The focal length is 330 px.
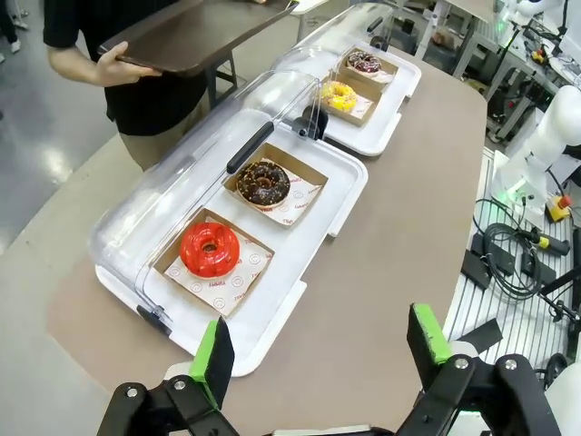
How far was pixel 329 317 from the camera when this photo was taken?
1.628ft

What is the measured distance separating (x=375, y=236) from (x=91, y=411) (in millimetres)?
1331

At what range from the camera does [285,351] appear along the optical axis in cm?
46.2

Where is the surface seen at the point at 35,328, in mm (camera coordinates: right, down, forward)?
(-1180, 493, 1146)

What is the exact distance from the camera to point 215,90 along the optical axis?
1870 millimetres

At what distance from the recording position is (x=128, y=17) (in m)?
0.52

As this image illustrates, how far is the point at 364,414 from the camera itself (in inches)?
16.76

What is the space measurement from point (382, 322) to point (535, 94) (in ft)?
7.99

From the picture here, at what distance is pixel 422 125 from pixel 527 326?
0.60m

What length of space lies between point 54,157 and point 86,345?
5.483 feet

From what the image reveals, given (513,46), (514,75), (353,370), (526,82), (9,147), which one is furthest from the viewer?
(514,75)

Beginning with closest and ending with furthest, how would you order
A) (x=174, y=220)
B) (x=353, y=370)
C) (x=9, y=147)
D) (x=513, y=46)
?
1. (x=174, y=220)
2. (x=353, y=370)
3. (x=9, y=147)
4. (x=513, y=46)

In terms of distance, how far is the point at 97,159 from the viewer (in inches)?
64.08

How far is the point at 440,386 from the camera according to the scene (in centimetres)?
7.9

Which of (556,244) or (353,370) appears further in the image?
(556,244)

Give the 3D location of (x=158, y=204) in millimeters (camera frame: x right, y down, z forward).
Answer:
(-154, -21, 366)

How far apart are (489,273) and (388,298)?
39.8 cm

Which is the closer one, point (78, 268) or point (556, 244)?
point (78, 268)

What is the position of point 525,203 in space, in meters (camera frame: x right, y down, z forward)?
(0.720, -0.059, 0.823)

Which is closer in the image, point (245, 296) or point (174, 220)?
point (174, 220)

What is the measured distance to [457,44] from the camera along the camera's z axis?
223.6 cm

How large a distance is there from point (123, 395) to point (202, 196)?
301mm

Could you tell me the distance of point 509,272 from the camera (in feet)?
2.41
